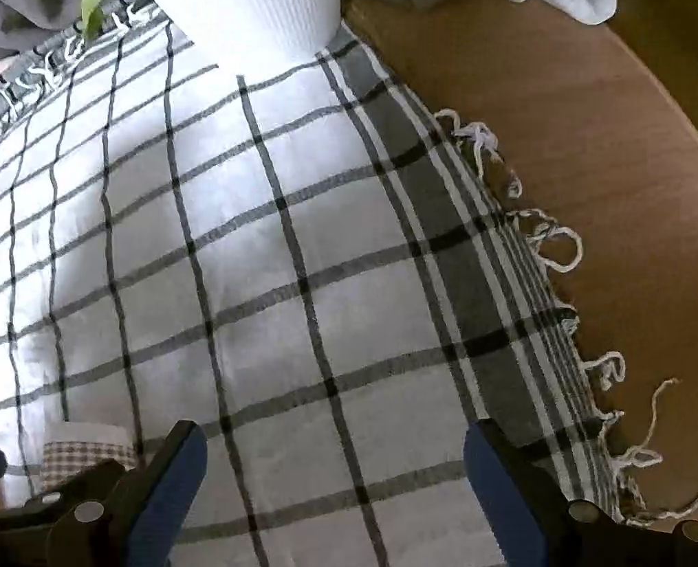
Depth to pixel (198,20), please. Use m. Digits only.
0.230
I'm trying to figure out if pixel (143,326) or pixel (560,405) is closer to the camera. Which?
pixel (560,405)
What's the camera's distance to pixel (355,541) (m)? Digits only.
0.172
